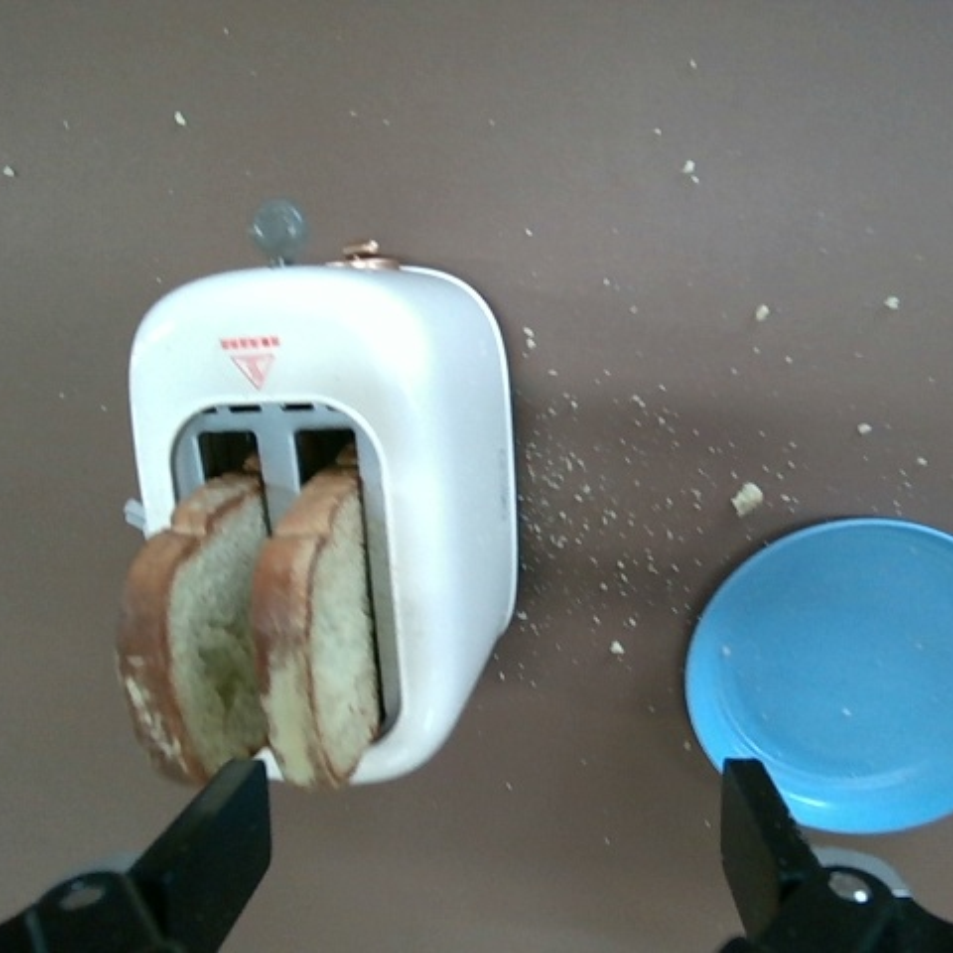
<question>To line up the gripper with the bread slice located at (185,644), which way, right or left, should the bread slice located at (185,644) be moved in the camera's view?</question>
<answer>right</answer>
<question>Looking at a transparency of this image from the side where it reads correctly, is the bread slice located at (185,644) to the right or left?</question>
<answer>left</answer>
